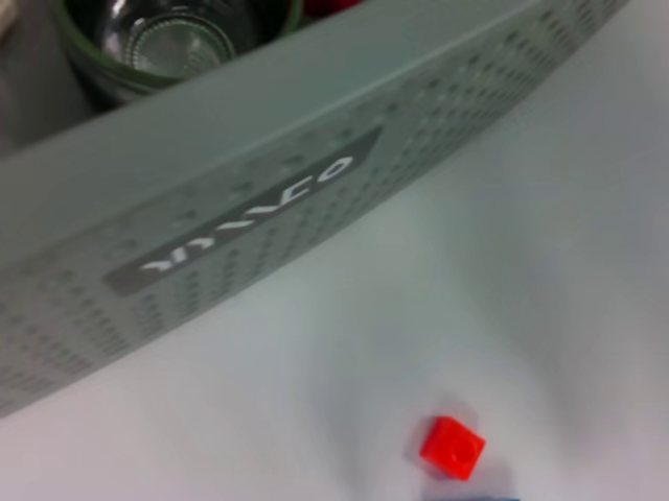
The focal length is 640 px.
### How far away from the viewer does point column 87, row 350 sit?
6.0 inches

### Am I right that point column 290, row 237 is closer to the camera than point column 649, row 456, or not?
Yes

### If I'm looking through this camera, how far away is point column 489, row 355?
9.2 inches

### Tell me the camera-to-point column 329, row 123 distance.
4.0 inches

